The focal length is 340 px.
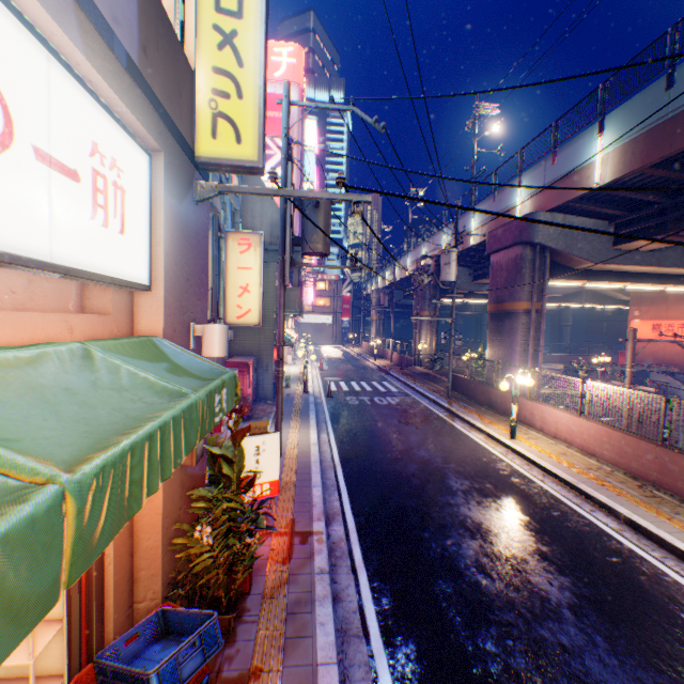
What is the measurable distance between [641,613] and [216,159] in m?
8.52

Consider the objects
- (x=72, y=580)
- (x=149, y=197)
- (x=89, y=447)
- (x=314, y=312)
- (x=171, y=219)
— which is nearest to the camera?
(x=72, y=580)

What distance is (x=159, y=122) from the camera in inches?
129

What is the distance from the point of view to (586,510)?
759 cm

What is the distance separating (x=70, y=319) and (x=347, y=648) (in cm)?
472

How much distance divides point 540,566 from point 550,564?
0.23m

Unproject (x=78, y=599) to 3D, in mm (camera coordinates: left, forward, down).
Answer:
(2290, 2973, 2234)

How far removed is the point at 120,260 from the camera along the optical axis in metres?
2.87

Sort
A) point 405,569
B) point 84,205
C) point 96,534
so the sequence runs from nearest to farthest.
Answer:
point 96,534 → point 84,205 → point 405,569

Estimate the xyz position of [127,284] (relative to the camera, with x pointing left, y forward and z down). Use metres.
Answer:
(1.88, 3.00, -0.50)

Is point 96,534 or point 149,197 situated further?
point 149,197

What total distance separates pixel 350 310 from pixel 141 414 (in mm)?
64144

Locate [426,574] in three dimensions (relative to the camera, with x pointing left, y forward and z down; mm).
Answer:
(-1360, 5473, 3720)

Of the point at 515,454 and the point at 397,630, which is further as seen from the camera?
the point at 515,454

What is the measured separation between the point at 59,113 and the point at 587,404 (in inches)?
507

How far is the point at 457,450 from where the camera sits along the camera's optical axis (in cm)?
1104

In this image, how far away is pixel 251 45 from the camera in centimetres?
432

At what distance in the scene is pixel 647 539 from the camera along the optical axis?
21.6 feet

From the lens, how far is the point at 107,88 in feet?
8.09

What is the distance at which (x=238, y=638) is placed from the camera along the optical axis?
4035 mm

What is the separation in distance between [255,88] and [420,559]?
7.49 metres

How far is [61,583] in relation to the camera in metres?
1.04

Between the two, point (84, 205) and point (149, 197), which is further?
point (149, 197)
